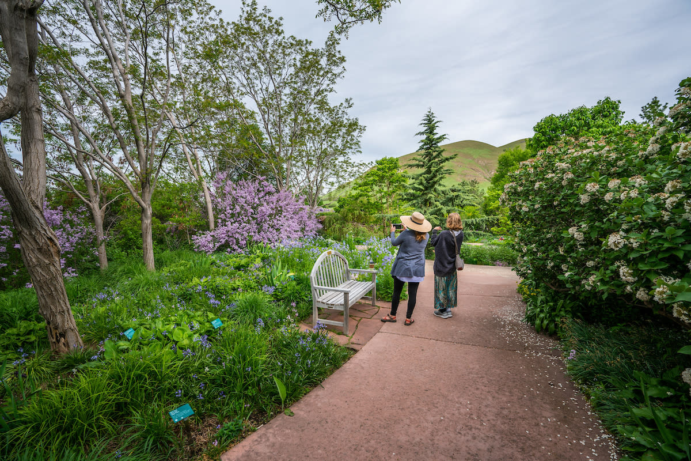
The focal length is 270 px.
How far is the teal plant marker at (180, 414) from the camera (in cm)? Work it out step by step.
Edges: (171, 418), (191, 408)
Real size parallel to the image plane ≈ 16.9 cm
Size in the image = √((191 − 171)² + (418 − 408)²) = 22 px
Depth = focal length × real size ÷ size in the image = 270 × 16.9 ÷ 22 = 207.4 cm
